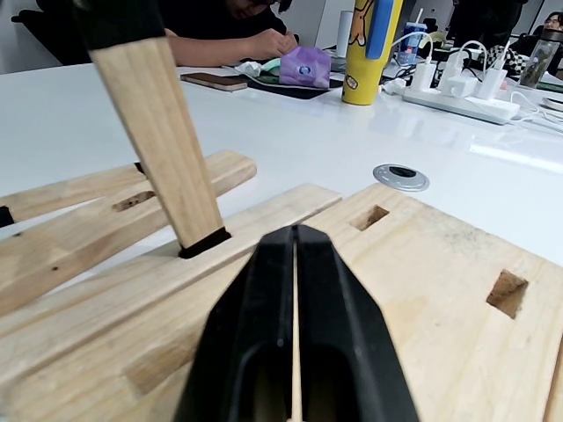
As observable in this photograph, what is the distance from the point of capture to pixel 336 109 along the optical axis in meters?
0.508

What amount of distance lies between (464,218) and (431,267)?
11.8 cm

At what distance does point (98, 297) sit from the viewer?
0.117 metres

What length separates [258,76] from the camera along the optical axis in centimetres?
69.1

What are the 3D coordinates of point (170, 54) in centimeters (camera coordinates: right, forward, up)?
(-4.2, 9.8, 6.2)

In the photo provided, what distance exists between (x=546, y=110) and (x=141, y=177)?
0.930 metres

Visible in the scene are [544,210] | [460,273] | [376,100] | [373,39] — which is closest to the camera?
[460,273]

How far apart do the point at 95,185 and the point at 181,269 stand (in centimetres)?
14.5

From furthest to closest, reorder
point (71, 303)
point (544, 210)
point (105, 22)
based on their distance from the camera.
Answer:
1. point (544, 210)
2. point (71, 303)
3. point (105, 22)

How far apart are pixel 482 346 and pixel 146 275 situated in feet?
0.502

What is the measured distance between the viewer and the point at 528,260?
15.8 centimetres

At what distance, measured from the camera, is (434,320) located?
121 mm

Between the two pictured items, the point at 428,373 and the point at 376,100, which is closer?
the point at 428,373

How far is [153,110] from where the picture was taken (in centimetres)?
10.2

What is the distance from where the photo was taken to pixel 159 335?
10.5 cm

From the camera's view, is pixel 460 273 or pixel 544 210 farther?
pixel 544 210

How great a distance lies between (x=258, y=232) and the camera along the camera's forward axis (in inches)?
6.31

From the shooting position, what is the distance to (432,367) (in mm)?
103

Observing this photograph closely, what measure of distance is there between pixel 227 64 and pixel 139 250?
759 millimetres

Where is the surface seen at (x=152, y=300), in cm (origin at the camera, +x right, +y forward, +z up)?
(-5.9, 11.8, -3.4)

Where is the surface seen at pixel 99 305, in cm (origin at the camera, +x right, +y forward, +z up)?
(-7.9, 11.5, -3.5)

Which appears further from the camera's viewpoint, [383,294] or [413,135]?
[413,135]

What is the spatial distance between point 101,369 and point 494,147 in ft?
1.674
